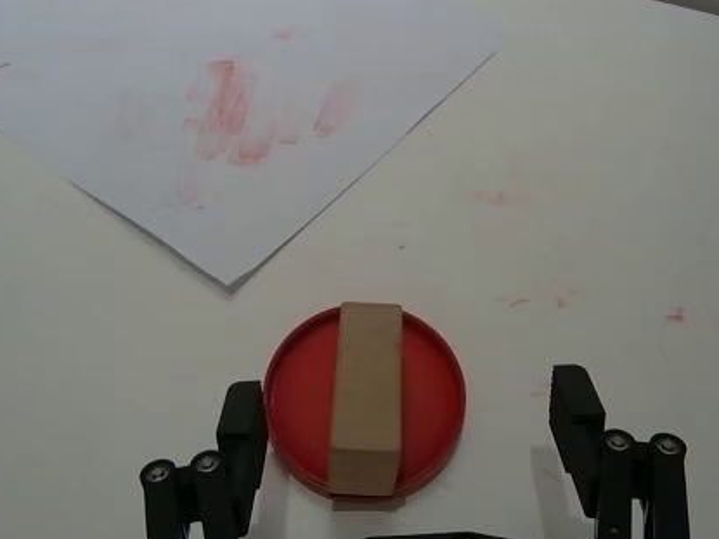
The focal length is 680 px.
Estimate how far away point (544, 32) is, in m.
0.349
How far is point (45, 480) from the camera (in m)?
0.200
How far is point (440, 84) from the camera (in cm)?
32.0
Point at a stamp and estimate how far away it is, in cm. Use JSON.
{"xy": [364, 399], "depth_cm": 18.5}
